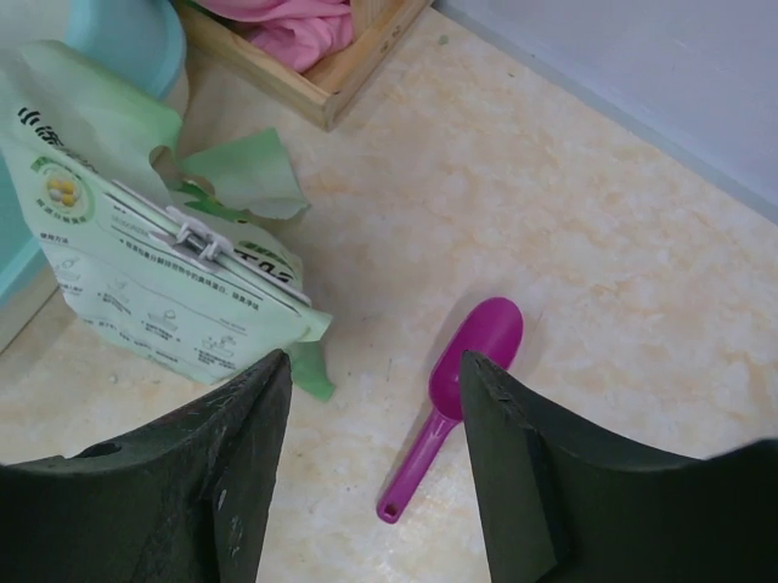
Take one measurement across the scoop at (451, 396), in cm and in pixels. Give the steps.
True span ≈ 22.7 cm
Endpoints: (377, 512), (512, 303)
Apparent span = √((512 - 377)² + (512 - 303)²) = 249 px
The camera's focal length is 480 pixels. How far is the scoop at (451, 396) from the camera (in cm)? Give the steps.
Depth = focal length × true span / apparent span = 480 × 22.7 / 249 = 43.8 cm
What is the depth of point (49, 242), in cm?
34.4
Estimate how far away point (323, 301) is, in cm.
48.6
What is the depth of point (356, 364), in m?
0.475
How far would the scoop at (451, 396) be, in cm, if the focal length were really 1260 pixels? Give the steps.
Depth = focal length × true span / apparent span = 1260 × 22.7 / 249 = 114.9 cm
